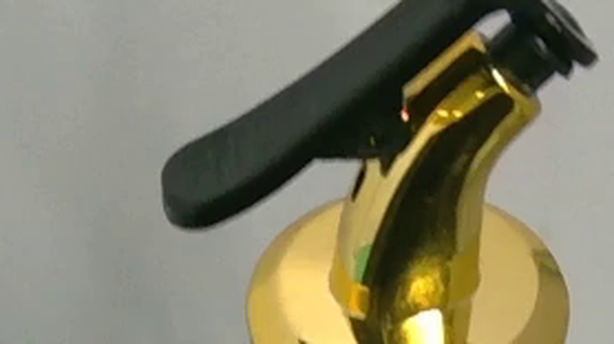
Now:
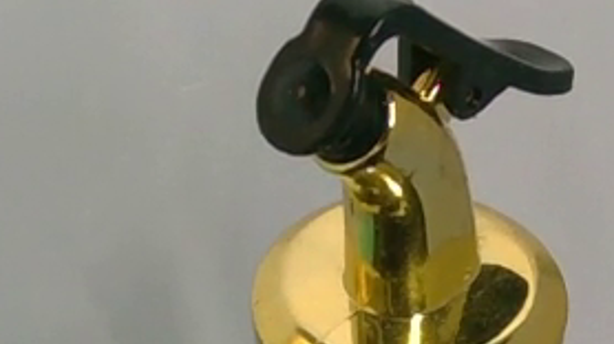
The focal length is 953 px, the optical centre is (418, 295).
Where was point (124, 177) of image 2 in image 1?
[18, 19]
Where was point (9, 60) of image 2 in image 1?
out of view
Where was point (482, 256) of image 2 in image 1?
moved
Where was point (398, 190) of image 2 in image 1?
moved
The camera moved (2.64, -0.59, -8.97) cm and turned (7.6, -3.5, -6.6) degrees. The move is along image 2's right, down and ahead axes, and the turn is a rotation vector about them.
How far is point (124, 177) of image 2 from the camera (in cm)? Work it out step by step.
In image 1: (18, 19)
Lens distortion: small
Without the rotation = (18, 19) rotated by (-7.6, 3.5, 6.6) degrees = (121, 118)
Parallax in y = 118 - 177 = -59 px
Pixels from centre = 118 - 295 = -177 px
Depth = (focal length · move down - pixels from centre · move ahead) / parallax = (953 · (-0.59) - (-177) · (-8.97)) / (-59) = (-562.27 - 1587.69) / (-59) = -2149.96 / (-59) = 36.4 cm
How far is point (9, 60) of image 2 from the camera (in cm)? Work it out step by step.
In image 1: out of view, so can't triangulate
Depth ≈ 31.2 cm
